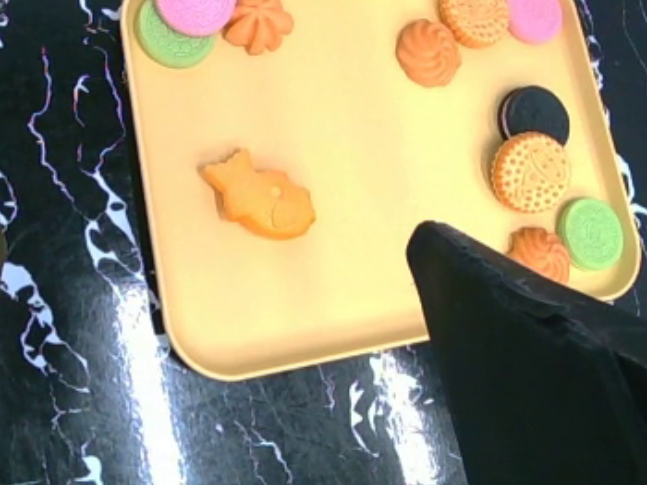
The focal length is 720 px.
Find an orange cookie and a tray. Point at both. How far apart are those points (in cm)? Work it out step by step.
Orange cookie: at (533, 173), depth ≈ 42.6 cm
Tray: at (392, 154), depth ≈ 42.0 cm
Gap across the image ≈ 8.6 cm
Depth gap = 42.6 − 42.0 = 0.6 cm
Distance = √(gap across the image² + depth gap²) = √(8.6² + 0.6²) = 8.6 cm
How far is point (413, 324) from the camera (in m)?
0.398
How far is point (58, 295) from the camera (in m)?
0.349
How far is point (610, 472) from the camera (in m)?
0.081
